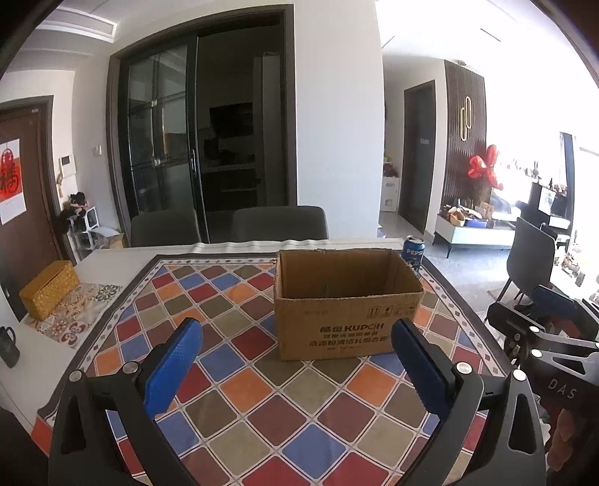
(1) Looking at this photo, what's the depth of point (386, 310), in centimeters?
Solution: Around 32.5 cm.
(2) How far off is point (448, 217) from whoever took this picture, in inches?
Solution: The camera is 83.3 in from point (448, 217).
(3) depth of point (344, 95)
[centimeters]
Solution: The camera is 122.2 cm from point (344, 95).
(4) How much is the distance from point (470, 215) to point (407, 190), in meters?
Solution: I'd say 1.407 m.
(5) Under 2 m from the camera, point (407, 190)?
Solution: No.
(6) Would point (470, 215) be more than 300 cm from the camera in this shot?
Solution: No.
